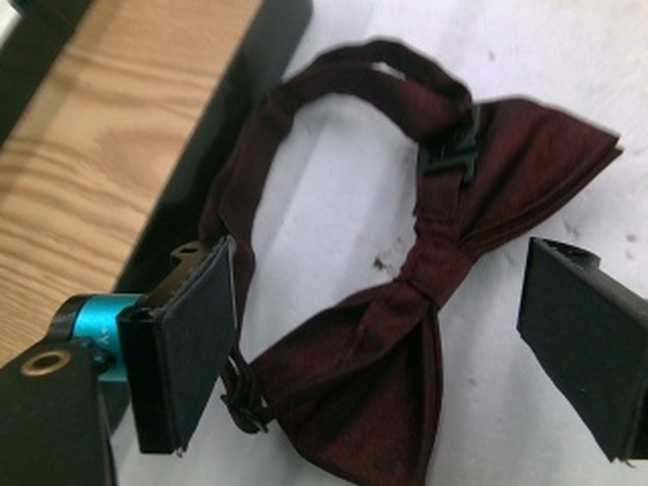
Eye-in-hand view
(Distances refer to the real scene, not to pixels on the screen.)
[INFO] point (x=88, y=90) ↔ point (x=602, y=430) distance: 200 mm
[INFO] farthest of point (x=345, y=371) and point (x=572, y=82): point (x=572, y=82)
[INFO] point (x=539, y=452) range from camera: 116 mm
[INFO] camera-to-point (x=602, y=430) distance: 70 mm
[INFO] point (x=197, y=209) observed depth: 145 mm
